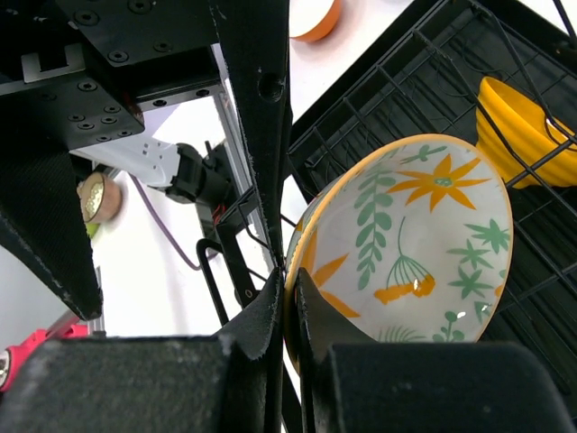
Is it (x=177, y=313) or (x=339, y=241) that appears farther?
(x=177, y=313)

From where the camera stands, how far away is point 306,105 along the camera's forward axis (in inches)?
23.66

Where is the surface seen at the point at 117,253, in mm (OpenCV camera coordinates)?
(-437, 77, 864)

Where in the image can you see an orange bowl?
(311, 18)

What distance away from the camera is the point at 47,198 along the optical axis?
14.1 centimetres

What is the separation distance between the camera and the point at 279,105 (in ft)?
0.371

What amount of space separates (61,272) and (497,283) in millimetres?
198

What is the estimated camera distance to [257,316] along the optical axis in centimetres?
9.1

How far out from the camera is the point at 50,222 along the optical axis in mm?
139

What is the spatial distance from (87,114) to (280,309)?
0.377ft

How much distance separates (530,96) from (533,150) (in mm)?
163

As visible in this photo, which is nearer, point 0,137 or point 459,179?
point 0,137

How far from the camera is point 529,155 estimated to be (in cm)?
25.8

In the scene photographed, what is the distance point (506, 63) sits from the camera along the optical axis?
391mm

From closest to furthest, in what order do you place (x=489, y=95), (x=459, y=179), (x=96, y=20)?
(x=96, y=20), (x=459, y=179), (x=489, y=95)

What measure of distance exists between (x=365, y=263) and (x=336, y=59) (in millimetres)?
494

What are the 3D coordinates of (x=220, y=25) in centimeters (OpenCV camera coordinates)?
(-2.0, -5.2, 9.3)

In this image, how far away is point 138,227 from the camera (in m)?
0.827

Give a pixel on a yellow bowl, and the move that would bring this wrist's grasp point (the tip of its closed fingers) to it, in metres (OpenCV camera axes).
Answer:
(518, 126), offset (0.162, -0.087, 0.103)
